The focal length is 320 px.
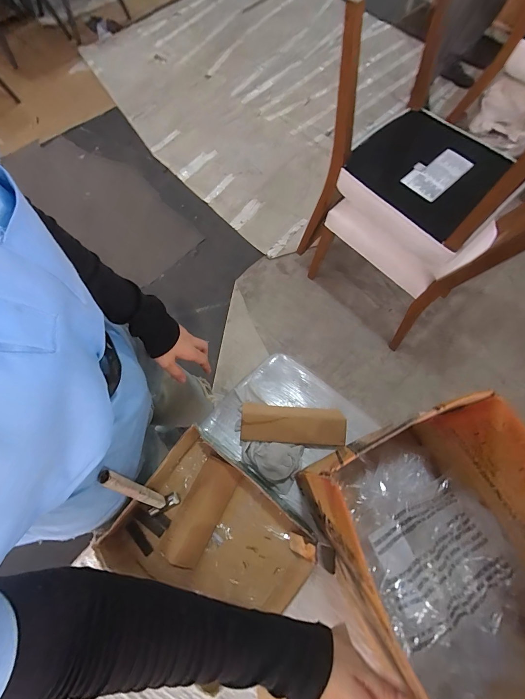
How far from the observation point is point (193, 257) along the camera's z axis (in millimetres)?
1645

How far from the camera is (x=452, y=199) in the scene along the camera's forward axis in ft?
3.23

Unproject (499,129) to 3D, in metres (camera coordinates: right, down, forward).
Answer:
(1.224, -1.138, 1.603)

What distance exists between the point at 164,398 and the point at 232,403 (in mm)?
144

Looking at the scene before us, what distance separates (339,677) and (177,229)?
1851mm

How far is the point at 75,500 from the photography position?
0.38 metres

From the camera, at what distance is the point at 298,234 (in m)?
1.69

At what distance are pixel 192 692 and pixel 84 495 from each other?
0.34 m

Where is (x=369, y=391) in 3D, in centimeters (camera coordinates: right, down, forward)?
(49.0, 18.8, 145.8)

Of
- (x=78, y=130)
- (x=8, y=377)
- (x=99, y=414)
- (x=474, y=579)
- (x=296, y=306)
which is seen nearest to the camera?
(x=8, y=377)

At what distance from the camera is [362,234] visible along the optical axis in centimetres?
114.0

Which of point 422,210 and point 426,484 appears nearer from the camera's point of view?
point 426,484

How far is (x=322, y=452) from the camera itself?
0.56 m

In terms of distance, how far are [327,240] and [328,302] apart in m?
0.29

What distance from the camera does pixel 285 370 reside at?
2.101 feet

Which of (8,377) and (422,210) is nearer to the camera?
(8,377)

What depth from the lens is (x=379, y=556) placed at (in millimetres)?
436

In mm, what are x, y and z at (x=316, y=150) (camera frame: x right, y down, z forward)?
(343, -1274, 1983)

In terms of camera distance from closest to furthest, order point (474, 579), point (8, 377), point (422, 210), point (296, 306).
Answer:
point (8, 377)
point (474, 579)
point (422, 210)
point (296, 306)

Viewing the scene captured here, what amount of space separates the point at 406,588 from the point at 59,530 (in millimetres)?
453

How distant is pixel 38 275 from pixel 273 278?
1.38 m

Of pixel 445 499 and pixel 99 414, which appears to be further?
pixel 445 499

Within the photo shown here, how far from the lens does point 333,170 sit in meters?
1.09
